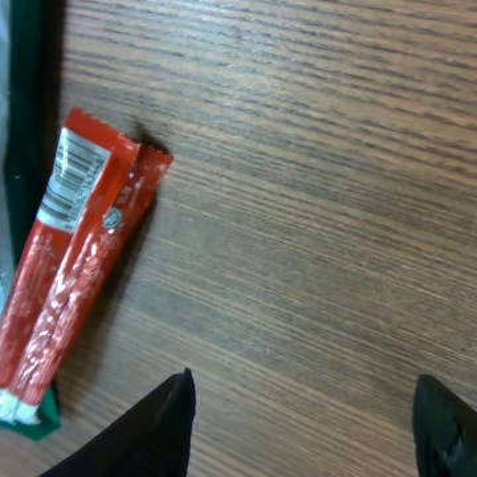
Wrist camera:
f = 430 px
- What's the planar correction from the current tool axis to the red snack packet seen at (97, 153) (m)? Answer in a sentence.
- It's 0.065 m to the left and 0.039 m up in the gripper's frame.
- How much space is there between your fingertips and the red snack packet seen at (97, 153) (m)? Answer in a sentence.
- From the end effector fingertips to the red snack packet seen at (97, 153) it is 0.098 m.
